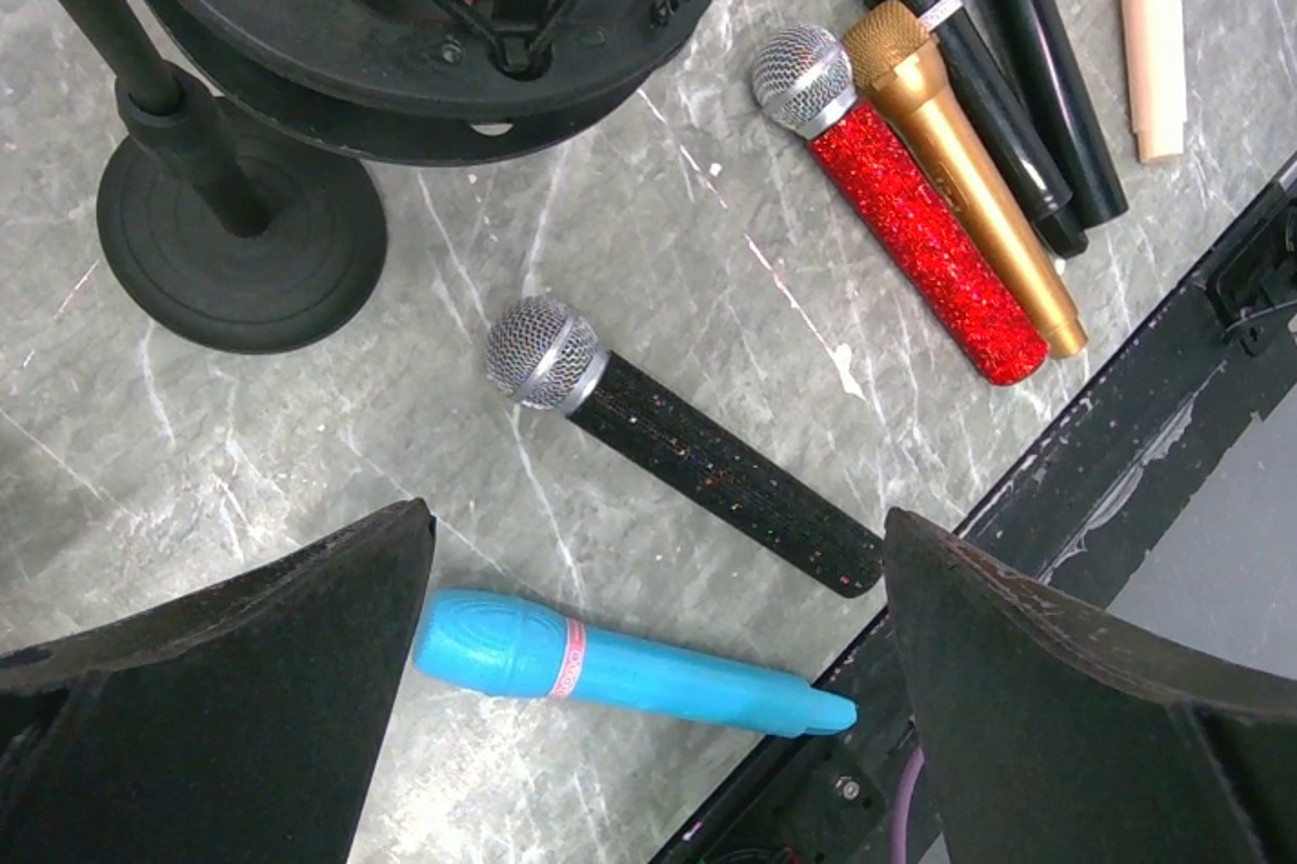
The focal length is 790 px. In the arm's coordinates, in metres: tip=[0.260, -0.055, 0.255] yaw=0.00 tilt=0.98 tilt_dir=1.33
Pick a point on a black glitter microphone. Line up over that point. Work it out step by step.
Black glitter microphone: at (552, 368)
Where the gripper would land: (506, 490)
Error right in the image ≈ 0.013 m
Error up in the image ≈ 0.054 m
Image right, in the arm's axes = (cos(yaw), sin(yaw)) = (cos(0.00), sin(0.00)) = (1.000, 0.000)
Image up, in the arm's axes = (-sin(yaw), cos(yaw)) = (0.000, 1.000)
Move = error right * image right + error up * image up = 0.013 * (1.000, 0.000) + 0.054 * (0.000, 1.000) = (0.013, 0.054) m
Goal = tip + move = (0.260, -0.055) + (0.013, 0.054) = (0.273, -0.001) m
Distance to move = sqrt(0.013^2 + 0.054^2) = 0.056 m
Lined up to begin with (within 0.02 m)? 0.056 >= 0.02, so no
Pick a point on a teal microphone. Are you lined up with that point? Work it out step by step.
Teal microphone: at (499, 644)
Where the gripper would land: (506, 490)
Error right in the image ≈ -0.006 m
Error up in the image ≈ -0.066 m
Image right, in the arm's axes = (cos(yaw), sin(yaw)) = (cos(0.00), sin(0.00)) = (1.000, 0.000)
Image up, in the arm's axes = (-sin(yaw), cos(yaw)) = (0.000, 1.000)
Move = error right * image right + error up * image up = -0.006 * (1.000, 0.000) + (-0.066) * (0.000, 1.000) = (-0.006, -0.066) m
Goal = tip + move = (0.260, -0.055) + (-0.006, -0.066) = (0.254, -0.121) m
Distance to move = sqrt((-0.006)^2 + (-0.066)^2) = 0.066 m
Lined up (within 0.02 m)? 0.066 >= 0.02, so no
